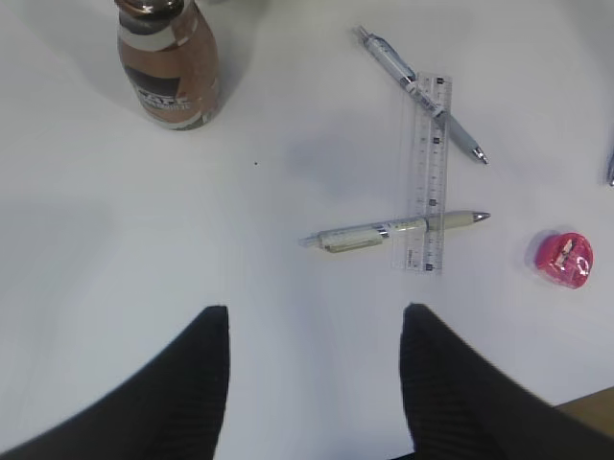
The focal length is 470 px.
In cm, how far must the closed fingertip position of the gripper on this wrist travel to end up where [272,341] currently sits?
22.6

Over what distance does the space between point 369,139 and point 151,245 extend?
183mm

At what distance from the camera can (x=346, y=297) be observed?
350 millimetres

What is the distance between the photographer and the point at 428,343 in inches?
3.79

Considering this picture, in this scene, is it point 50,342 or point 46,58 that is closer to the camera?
point 50,342

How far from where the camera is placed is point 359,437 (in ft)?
1.103

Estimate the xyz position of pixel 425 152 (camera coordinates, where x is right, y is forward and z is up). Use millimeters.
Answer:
(93, 374, 49)

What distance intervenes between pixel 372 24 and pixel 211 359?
1.157 feet

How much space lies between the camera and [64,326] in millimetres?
319

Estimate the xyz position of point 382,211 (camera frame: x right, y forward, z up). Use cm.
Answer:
(5.7, 36.5, 0.3)

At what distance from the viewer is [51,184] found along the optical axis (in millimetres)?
332

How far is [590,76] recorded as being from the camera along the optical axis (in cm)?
41.3

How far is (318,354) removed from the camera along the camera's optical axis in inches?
13.41

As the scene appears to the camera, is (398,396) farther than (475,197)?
No

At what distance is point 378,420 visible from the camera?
34.0 centimetres

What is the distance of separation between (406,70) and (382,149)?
6.8 centimetres

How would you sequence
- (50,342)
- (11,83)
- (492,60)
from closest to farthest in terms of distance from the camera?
(50,342), (11,83), (492,60)

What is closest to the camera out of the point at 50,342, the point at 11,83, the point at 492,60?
the point at 50,342

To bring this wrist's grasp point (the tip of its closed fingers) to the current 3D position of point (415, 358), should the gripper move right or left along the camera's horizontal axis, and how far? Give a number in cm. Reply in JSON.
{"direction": "right", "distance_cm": 2.2}

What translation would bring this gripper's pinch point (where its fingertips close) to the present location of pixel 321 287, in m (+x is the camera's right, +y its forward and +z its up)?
(0.008, 0.228, -0.022)

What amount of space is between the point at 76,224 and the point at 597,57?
448 mm

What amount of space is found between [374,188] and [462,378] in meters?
0.289

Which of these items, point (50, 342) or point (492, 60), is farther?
point (492, 60)

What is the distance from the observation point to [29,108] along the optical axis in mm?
338

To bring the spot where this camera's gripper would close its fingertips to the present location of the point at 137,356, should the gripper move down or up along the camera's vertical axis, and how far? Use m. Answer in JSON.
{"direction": "down", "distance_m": 0.065}

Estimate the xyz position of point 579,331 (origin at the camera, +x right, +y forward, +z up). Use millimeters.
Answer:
(214, 375, -92)

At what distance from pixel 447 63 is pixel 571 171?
0.136 m
